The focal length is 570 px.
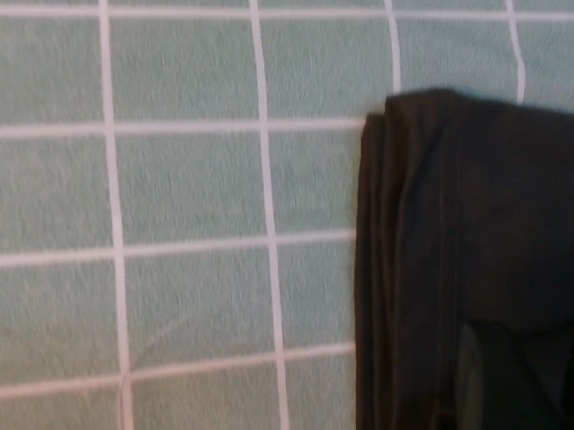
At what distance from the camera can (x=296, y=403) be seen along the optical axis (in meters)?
0.18

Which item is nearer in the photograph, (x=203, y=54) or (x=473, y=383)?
(x=473, y=383)

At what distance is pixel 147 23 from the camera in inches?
6.88

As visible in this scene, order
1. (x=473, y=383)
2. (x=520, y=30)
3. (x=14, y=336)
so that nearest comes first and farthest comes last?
1. (x=473, y=383)
2. (x=14, y=336)
3. (x=520, y=30)

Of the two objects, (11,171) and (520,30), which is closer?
(11,171)

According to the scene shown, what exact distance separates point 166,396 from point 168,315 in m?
0.02

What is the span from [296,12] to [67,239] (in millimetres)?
98

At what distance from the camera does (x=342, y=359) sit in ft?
0.59

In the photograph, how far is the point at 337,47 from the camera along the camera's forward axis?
0.18m

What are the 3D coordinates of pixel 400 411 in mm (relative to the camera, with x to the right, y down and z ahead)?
(35, 61, 177)

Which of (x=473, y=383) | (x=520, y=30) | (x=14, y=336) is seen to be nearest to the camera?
(x=473, y=383)

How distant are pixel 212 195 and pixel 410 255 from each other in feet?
0.21

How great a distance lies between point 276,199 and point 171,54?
0.176 ft

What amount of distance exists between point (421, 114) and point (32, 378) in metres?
0.14

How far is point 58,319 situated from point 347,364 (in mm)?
87

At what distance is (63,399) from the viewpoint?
0.17 metres

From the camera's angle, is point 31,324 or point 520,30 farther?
point 520,30

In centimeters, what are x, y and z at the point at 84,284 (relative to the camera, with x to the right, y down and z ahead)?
(-5.8, 2.0, 16.9)

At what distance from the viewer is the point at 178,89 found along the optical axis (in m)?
0.17

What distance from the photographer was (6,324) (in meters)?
0.17

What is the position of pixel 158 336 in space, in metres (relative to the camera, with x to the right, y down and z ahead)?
(-0.038, 0.036, 0.172)

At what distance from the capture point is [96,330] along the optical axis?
169 millimetres

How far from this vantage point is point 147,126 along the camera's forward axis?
173 mm
